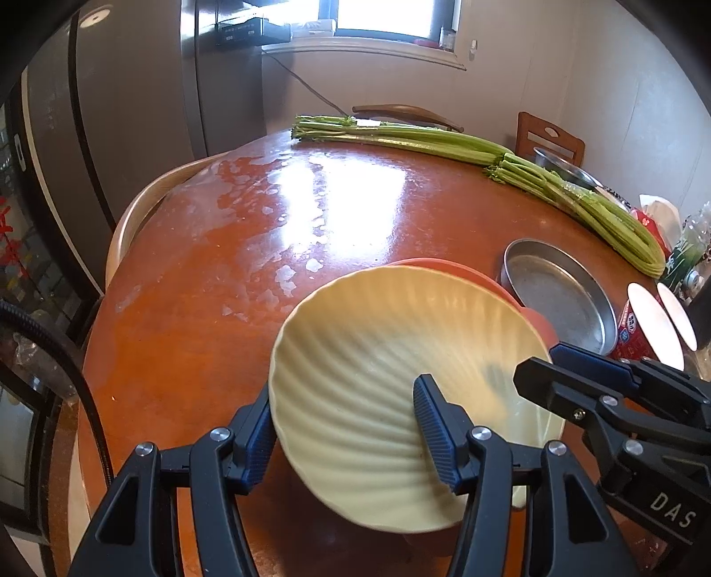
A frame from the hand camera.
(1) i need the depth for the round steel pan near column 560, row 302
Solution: 205 mm
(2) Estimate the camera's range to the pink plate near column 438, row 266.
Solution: 176 mm
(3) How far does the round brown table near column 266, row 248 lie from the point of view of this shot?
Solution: 218 mm
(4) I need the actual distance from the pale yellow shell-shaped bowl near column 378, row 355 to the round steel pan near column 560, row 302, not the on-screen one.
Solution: 197 mm
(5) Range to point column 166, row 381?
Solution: 136 mm
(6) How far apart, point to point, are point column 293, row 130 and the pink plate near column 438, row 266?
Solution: 394 mm
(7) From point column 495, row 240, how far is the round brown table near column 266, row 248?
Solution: 230 mm
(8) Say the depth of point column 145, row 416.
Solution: 119 mm
